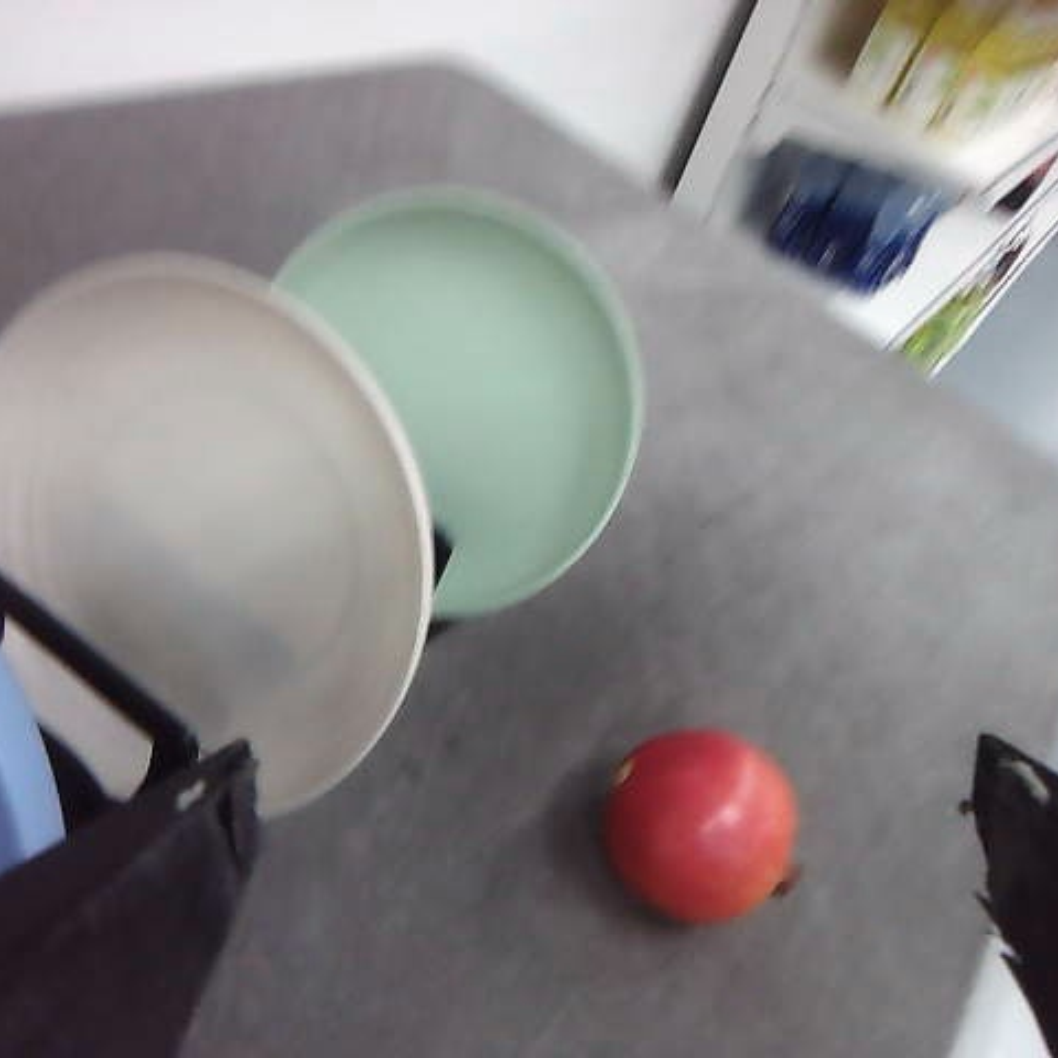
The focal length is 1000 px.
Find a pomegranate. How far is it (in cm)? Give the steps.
Position in the image: (704, 816)
Endpoints: (702, 730), (702, 922)
Span in the image = 922 - 730 = 192 px
Real span: about 7.9 cm
Distance = focal length * real span / span in the image = 1000 * 7.9 / 192 = 41.1 cm
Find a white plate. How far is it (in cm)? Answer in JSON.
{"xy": [184, 463], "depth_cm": 39.4}
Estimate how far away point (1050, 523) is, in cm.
81.6
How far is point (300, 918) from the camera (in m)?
0.388
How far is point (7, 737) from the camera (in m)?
0.229
